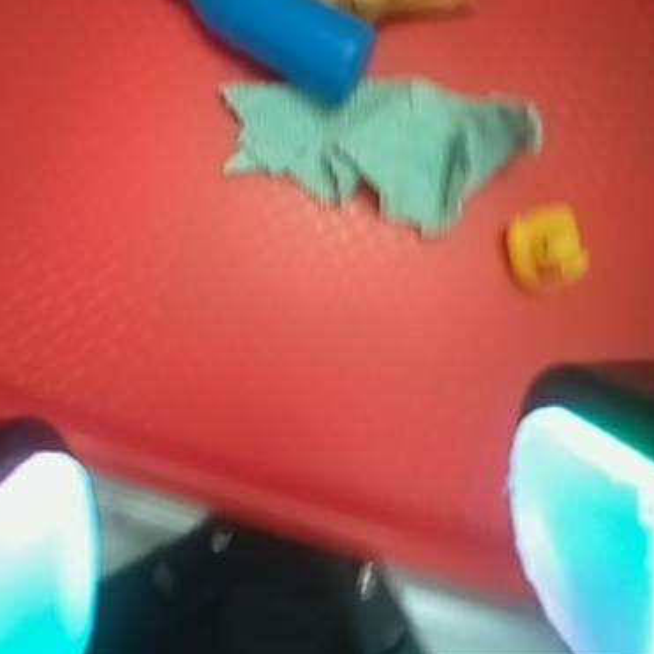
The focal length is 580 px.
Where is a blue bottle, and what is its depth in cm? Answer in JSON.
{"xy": [297, 36], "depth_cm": 23.3}
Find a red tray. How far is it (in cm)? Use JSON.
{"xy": [270, 355], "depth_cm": 24.5}
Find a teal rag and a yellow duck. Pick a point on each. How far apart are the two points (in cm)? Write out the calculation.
Teal rag: at (427, 143), depth: about 25.1 cm
Yellow duck: at (547, 256), depth: about 24.4 cm
Offset across the image: about 6.9 cm
Depth offset = 25.1 - 24.4 = 0.7 cm
Straight-line distance = sqrt(offset across the image^2 + depth offset^2) = sqrt(6.9^2 + 0.7^2) = 6.9 cm
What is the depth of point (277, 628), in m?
0.210
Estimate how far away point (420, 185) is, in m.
0.252
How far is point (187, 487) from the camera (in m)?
0.229
